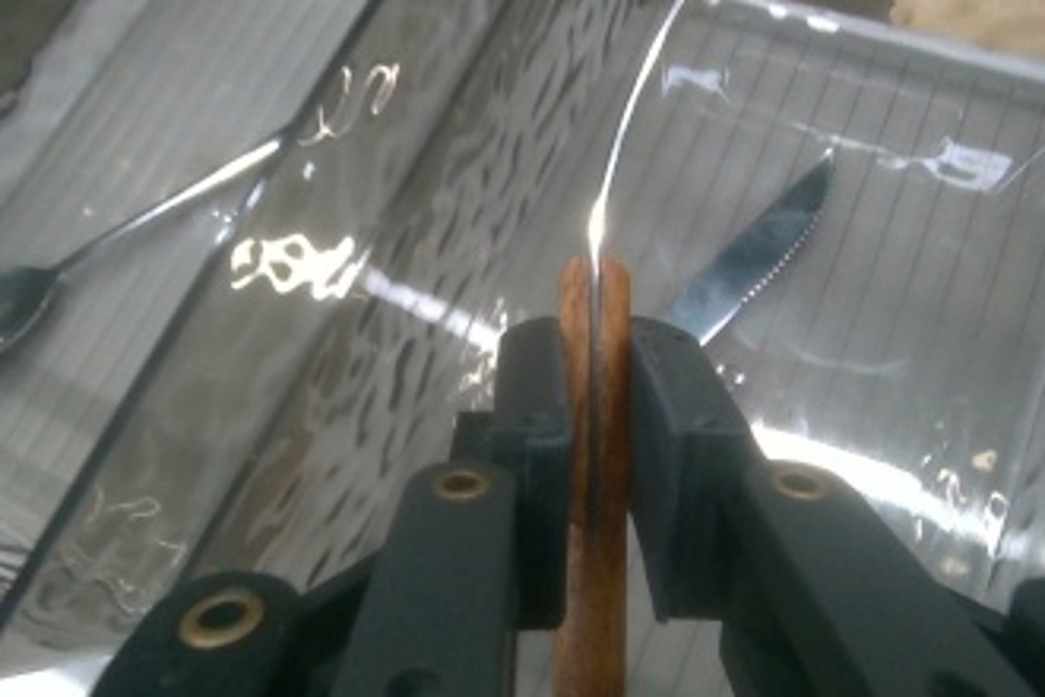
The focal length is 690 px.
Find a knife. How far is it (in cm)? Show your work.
Location: (758, 255)
Endpoints: (744, 232), (779, 268)
Apparent size = √((779 - 744)² + (268 - 232)²) = 50 px
Real size ≈ 1.5 cm
Distance from the camera = focal length · real size / apparent size = 690 · 1.5 / 50 = 20.7 cm
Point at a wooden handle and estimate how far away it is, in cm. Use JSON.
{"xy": [590, 638], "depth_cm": 8.4}
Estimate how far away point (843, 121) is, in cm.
21.2
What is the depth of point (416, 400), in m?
0.183
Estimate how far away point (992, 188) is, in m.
0.199
